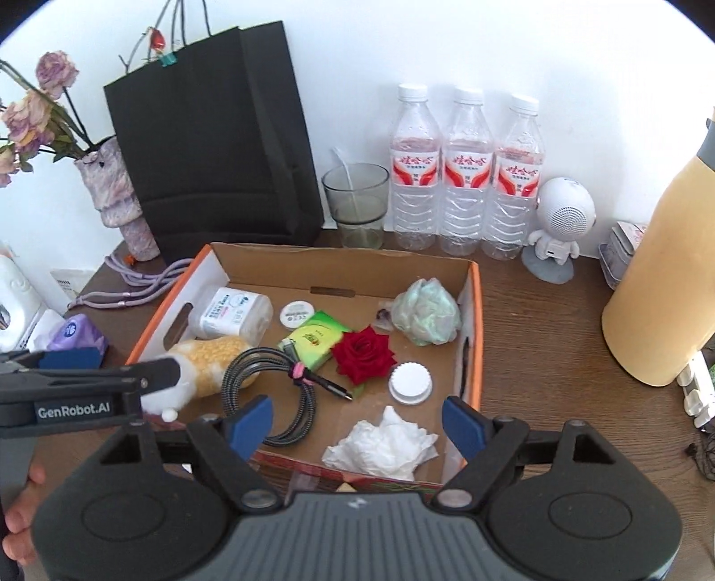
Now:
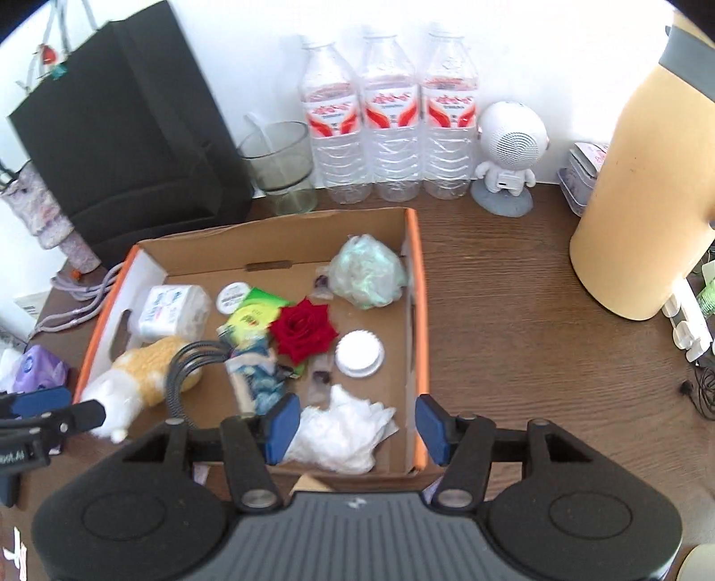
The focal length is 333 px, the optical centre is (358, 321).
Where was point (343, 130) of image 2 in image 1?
[422, 181]
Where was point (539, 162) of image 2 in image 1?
[585, 237]
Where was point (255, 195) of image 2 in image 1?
[325, 225]
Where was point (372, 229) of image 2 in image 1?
[438, 274]
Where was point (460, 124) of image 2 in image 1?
[523, 193]
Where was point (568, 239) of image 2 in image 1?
[601, 309]
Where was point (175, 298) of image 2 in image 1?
[242, 302]
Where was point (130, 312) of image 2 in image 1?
[191, 305]
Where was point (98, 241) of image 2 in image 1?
[165, 233]
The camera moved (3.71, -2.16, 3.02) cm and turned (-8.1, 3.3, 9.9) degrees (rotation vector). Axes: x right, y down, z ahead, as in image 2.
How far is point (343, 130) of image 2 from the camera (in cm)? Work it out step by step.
In image 1: (422, 181)
Lens distortion: too large to triangulate
Depth by eye: about 30.7 cm
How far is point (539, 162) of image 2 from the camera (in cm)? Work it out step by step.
In image 1: (585, 237)
Lens distortion: too large to triangulate
Depth by eye: about 36.6 cm
